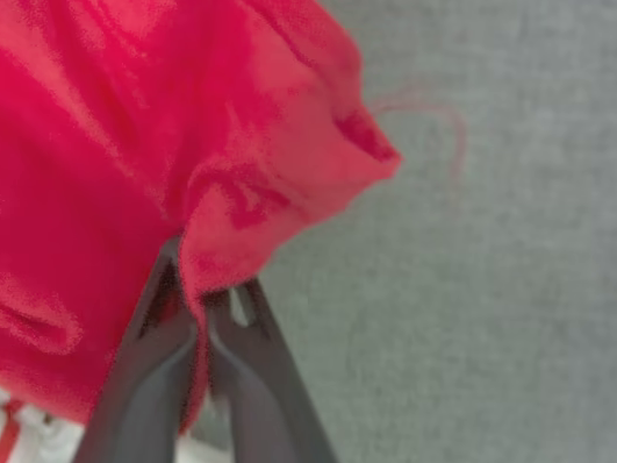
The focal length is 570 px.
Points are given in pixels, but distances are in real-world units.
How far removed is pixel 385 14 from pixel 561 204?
5.4 centimetres

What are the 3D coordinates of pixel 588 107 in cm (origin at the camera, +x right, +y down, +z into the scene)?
(5.5, -2.5, 12.5)

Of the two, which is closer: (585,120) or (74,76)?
(74,76)

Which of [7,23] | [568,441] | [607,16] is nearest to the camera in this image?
[7,23]

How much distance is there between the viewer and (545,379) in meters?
0.140

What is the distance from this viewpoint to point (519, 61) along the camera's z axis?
12.1 centimetres

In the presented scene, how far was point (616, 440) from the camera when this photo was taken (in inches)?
5.79

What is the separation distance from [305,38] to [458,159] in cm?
4.1

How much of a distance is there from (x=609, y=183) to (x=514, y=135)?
0.023 metres

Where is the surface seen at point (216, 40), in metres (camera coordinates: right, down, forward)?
(-0.017, -0.035, 0.104)

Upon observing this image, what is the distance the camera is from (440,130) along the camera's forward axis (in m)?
0.121

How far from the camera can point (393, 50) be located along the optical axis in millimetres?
116

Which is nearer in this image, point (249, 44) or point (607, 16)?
point (249, 44)

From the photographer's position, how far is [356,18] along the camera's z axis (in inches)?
4.48

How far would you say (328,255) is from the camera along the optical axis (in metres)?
0.124

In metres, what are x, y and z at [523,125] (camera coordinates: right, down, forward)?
(0.042, -0.021, 0.124)

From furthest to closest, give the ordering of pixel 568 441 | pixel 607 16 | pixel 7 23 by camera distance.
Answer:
pixel 568 441 → pixel 607 16 → pixel 7 23

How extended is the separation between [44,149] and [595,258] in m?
0.117

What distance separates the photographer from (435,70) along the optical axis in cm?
11.8

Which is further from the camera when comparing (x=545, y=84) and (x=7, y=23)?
(x=545, y=84)

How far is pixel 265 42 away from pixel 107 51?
0.031 m

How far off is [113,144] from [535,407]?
0.110 meters

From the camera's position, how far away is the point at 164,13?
0.101m
